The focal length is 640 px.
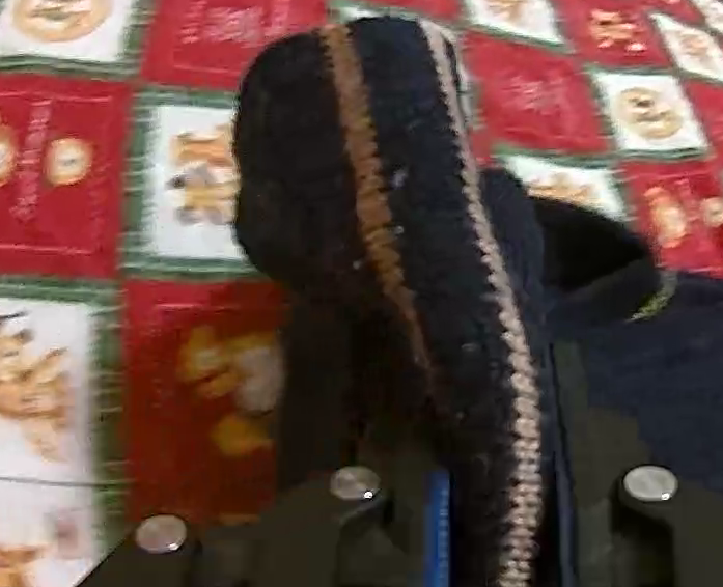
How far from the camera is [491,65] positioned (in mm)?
383

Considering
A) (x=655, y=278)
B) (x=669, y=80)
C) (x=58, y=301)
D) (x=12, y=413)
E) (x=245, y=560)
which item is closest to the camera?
(x=245, y=560)

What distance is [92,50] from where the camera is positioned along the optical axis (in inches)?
11.01

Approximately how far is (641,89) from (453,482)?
0.425 metres

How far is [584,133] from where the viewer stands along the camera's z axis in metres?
0.386

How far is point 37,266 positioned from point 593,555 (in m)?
0.237

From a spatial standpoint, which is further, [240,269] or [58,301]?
[240,269]

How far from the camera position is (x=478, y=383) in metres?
0.090

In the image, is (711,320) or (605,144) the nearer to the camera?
(711,320)

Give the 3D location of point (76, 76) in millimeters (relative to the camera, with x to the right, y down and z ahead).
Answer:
(-142, -96, 272)

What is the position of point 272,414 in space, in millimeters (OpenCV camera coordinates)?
(-36, 47, 244)

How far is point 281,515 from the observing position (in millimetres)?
78

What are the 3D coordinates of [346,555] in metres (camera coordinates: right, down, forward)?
(-0.003, 0.032, 0.074)

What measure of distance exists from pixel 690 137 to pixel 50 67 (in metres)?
0.414

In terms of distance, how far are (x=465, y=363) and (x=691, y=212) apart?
14.08 inches

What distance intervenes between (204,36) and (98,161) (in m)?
0.092

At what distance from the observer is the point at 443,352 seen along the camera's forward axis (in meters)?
0.094

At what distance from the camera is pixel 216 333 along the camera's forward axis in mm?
252

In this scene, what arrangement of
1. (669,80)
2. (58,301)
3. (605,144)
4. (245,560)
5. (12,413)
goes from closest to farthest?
(245,560)
(12,413)
(58,301)
(605,144)
(669,80)

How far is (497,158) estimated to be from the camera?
34.7 centimetres

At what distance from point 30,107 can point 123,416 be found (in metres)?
0.146

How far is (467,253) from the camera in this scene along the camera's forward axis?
0.098 metres

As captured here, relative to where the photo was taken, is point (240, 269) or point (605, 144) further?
point (605, 144)
